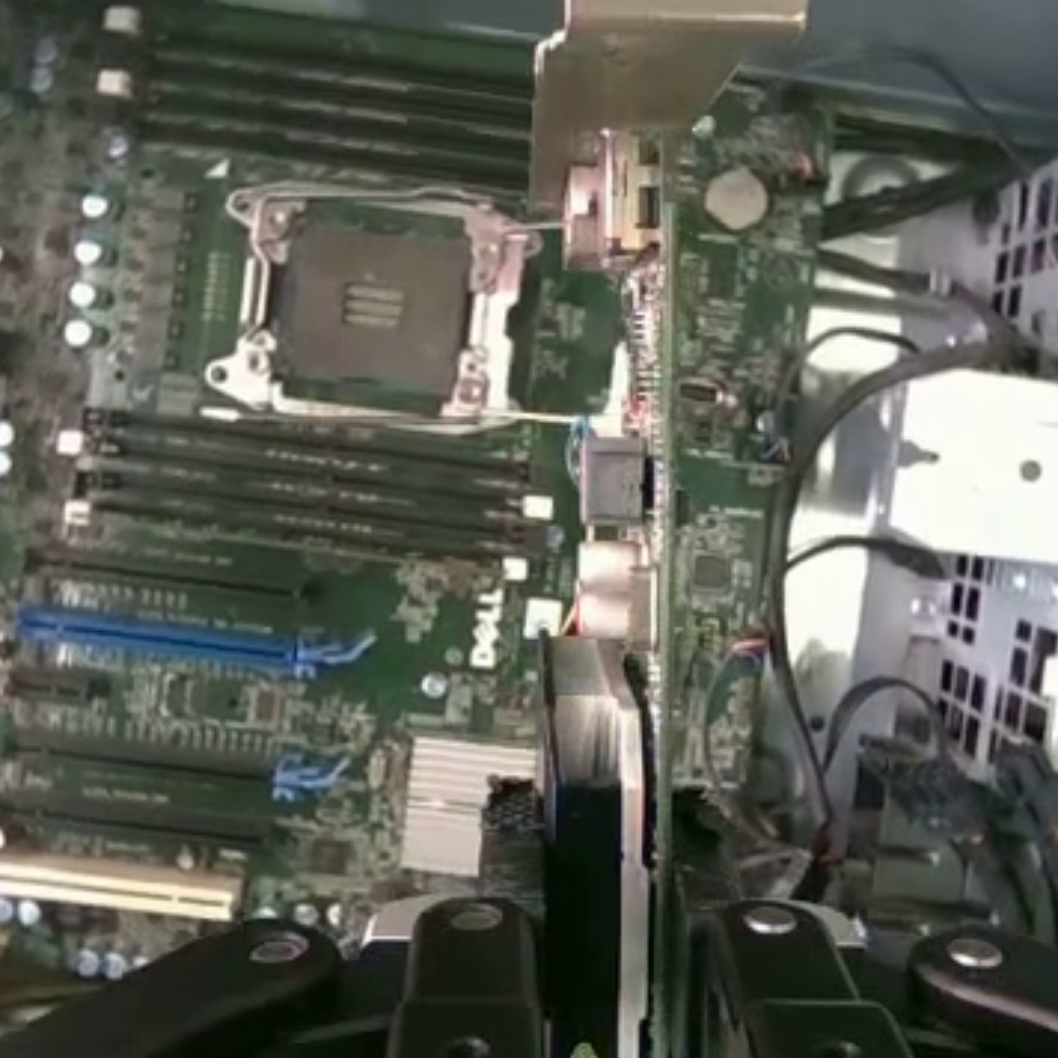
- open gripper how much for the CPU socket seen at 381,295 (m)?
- The CPU socket seen at 381,295: about 0.09m.
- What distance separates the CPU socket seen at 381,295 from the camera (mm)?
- It's roughly 382mm from the lens.
